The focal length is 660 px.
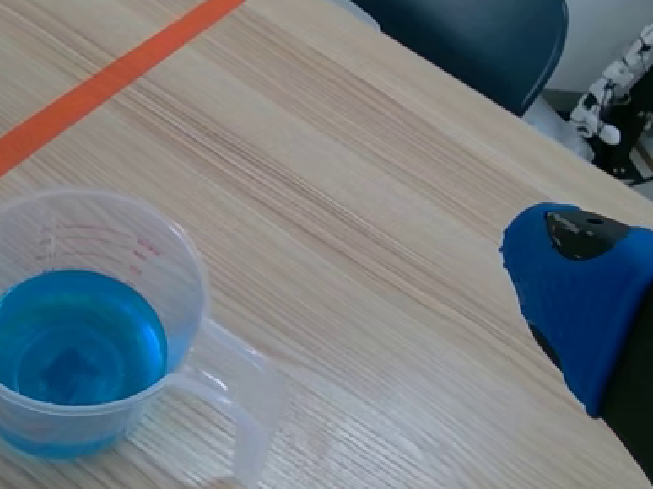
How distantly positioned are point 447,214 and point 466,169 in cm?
5.4

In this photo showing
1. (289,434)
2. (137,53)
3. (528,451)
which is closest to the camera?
(289,434)

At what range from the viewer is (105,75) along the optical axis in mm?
406

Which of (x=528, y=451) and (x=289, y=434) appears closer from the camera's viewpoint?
(x=289, y=434)

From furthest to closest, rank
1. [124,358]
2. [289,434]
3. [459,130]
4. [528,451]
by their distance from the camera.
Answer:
[459,130] → [528,451] → [289,434] → [124,358]

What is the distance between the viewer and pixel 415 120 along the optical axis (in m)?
0.493

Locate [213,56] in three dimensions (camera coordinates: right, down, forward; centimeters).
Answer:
(-7.9, -13.2, 45.4)

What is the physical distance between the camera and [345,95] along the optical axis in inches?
18.95

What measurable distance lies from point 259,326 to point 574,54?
66.12 inches

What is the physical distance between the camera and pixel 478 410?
0.368 m

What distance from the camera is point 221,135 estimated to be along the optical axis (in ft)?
1.359

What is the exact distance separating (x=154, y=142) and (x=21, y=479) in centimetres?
20.1

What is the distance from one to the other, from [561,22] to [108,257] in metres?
0.446

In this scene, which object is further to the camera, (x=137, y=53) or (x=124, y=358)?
(x=137, y=53)

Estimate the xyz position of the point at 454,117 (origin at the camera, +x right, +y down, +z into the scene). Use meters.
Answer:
(0.100, -0.100, 0.514)

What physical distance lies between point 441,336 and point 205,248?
0.474 ft

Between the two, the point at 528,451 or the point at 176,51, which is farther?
the point at 176,51

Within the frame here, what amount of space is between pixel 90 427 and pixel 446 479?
0.188m

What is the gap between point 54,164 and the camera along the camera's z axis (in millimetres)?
357

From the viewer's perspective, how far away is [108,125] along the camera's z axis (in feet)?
1.268

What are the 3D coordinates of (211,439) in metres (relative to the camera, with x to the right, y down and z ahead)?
(-0.053, 0.089, 0.305)

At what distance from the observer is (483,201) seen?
1.538 ft

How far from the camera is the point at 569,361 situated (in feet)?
0.332
